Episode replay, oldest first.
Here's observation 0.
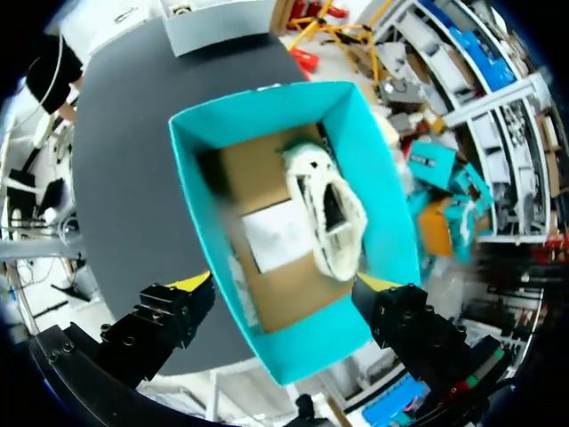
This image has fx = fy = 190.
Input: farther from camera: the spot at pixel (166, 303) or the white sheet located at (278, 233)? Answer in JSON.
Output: {"estimate": "white sheet located at (278, 233)"}
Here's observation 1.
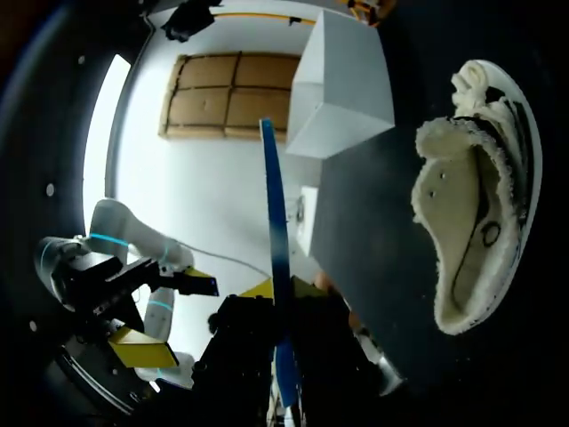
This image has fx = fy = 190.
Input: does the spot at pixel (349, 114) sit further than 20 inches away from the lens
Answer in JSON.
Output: {"estimate": false}
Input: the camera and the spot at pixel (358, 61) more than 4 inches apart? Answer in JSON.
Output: {"estimate": true}
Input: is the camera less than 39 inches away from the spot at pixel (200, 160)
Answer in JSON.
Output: {"estimate": false}
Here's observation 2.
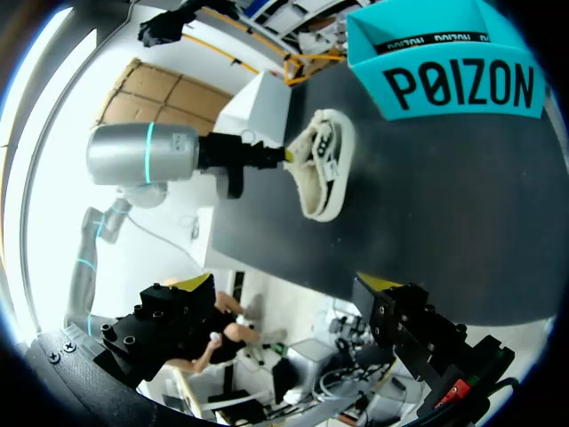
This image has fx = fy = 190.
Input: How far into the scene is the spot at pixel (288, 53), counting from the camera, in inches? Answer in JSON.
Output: {"estimate_in": 71.2}
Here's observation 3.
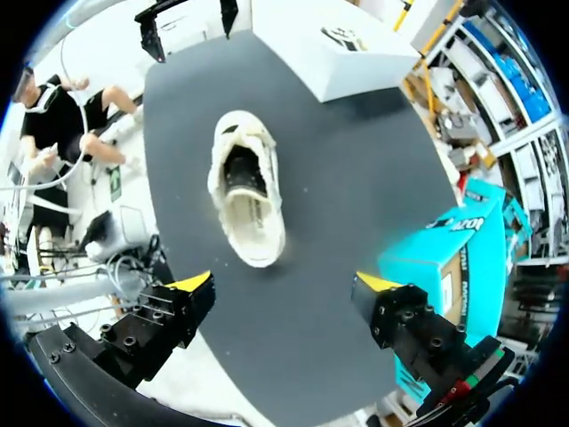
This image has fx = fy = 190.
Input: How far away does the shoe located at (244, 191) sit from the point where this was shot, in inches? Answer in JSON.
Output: {"estimate_in": 9.3}
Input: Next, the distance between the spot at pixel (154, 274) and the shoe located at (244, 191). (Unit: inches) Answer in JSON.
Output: {"estimate_in": 38.8}
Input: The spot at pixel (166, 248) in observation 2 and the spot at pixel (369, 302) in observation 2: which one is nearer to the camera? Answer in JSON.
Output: {"estimate": "spot at pixel (369, 302) in observation 2"}
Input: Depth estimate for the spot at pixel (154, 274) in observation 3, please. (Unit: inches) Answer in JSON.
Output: {"estimate_in": 32.9}
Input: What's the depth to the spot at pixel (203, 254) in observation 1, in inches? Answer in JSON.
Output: {"estimate_in": 59.6}
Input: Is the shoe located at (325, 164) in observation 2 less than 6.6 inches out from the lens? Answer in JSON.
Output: {"estimate": false}
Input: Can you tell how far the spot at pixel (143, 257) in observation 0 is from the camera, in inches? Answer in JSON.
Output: {"estimate_in": 11.5}
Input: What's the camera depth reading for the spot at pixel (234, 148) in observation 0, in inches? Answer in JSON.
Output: {"estimate_in": 13.6}
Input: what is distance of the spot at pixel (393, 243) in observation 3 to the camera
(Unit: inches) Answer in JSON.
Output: {"estimate_in": 12.5}
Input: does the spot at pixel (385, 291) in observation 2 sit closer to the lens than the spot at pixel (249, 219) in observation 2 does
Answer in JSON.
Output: {"estimate": true}
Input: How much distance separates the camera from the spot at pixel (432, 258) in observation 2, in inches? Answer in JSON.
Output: {"estimate_in": 8.3}
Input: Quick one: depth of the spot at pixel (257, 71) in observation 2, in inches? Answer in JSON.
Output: {"estimate_in": 52.5}
